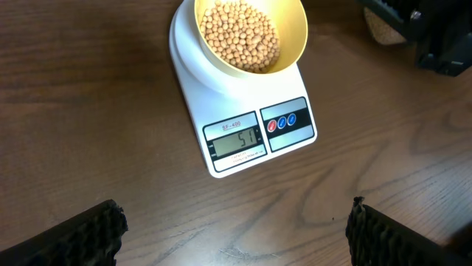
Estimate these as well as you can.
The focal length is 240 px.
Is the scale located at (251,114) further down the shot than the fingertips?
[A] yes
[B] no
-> B
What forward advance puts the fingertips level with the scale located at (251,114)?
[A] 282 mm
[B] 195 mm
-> B
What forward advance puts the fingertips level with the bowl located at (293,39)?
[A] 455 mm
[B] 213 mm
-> B
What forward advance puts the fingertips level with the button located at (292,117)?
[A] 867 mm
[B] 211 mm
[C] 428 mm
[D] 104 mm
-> B
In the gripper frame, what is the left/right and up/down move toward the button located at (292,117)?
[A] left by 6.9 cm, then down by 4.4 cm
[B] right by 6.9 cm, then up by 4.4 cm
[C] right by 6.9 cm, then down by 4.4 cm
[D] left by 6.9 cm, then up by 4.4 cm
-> C
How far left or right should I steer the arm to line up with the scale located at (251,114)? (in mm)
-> right by 16 mm
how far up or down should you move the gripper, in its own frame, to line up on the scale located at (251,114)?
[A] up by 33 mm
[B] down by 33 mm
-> B
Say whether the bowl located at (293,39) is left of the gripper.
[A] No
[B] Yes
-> A
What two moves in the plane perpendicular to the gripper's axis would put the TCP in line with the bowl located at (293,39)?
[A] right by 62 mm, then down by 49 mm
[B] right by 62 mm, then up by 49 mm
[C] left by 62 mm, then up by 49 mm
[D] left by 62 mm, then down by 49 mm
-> B
